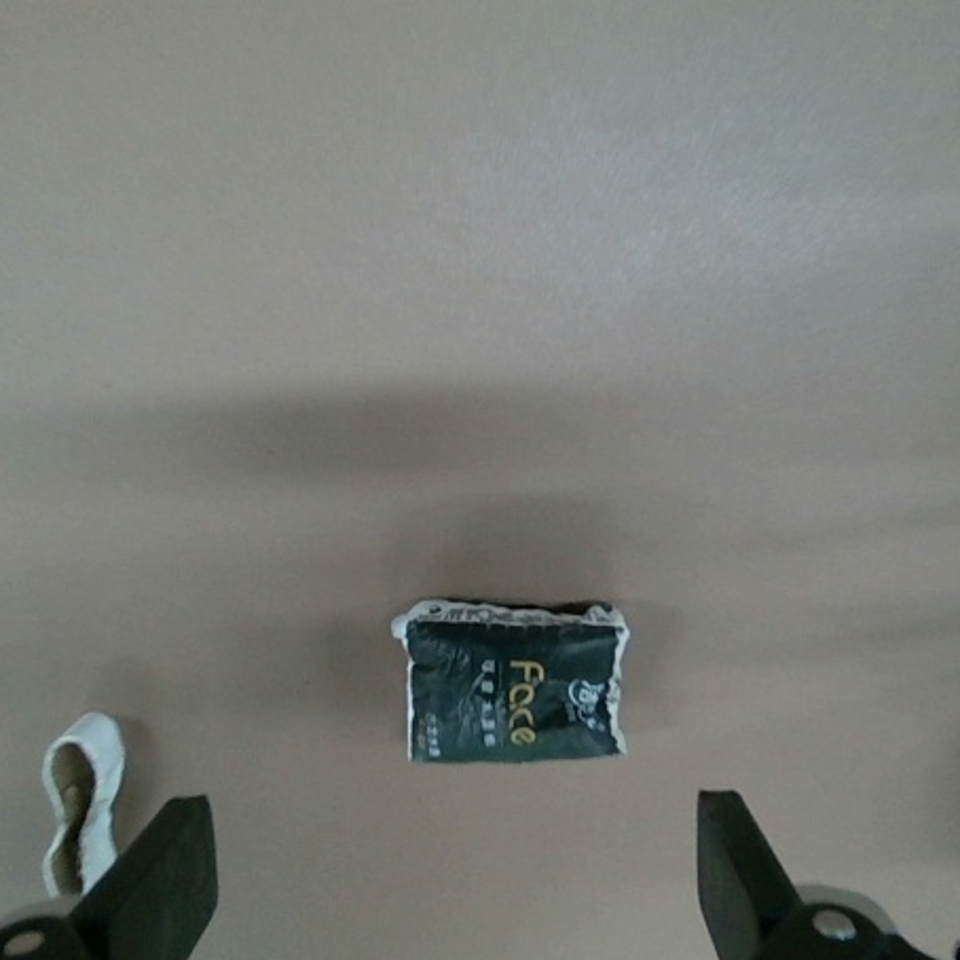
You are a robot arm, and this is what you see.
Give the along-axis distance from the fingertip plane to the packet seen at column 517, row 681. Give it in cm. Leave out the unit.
10.5
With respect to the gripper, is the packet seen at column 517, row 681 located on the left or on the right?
right
